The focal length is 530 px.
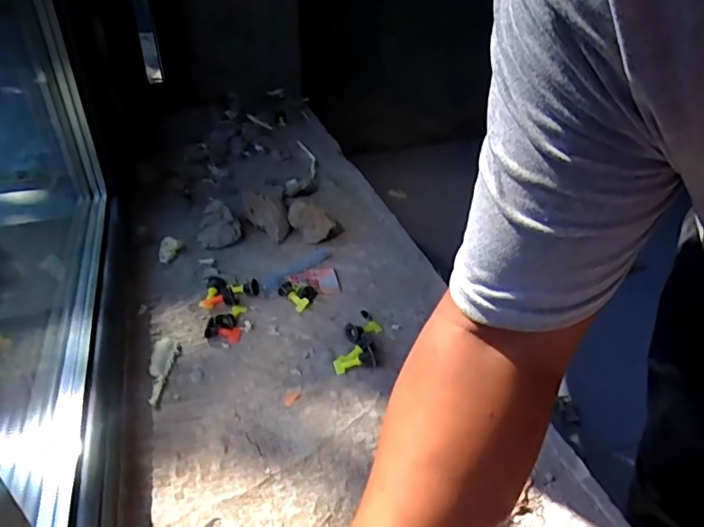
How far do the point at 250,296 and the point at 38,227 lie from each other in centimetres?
126.6

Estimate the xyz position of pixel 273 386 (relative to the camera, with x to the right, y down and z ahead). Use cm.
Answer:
(-11.9, 18.5, 80.0)

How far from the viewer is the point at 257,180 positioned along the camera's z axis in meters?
1.39

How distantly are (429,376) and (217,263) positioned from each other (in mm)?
771

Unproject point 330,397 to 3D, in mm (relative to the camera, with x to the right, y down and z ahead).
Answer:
(-31, 197, 782)

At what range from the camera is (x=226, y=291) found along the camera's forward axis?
3.193ft

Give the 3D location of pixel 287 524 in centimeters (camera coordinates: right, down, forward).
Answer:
(-7.5, 30.6, 62.3)

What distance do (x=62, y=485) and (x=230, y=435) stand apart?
354 millimetres

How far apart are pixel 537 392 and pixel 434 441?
8.0 centimetres

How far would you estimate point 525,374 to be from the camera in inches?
14.22

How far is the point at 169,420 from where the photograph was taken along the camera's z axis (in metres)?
0.75

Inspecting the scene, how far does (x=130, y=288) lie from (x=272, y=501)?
499 millimetres

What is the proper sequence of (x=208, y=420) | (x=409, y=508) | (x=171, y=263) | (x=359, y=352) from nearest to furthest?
(x=409, y=508) → (x=208, y=420) → (x=359, y=352) → (x=171, y=263)

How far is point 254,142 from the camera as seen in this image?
5.005 feet

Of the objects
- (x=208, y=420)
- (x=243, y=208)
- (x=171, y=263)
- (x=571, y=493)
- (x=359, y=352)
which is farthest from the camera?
(x=243, y=208)

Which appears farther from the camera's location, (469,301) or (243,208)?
(243,208)

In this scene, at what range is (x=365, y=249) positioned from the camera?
3.625ft

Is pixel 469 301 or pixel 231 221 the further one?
pixel 231 221

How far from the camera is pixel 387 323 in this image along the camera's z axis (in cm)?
92.0

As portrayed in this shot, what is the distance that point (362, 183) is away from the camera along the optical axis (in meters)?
1.38

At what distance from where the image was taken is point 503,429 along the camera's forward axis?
35.5cm

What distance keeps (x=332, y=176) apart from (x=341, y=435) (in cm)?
82.5

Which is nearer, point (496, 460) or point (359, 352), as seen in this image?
point (496, 460)
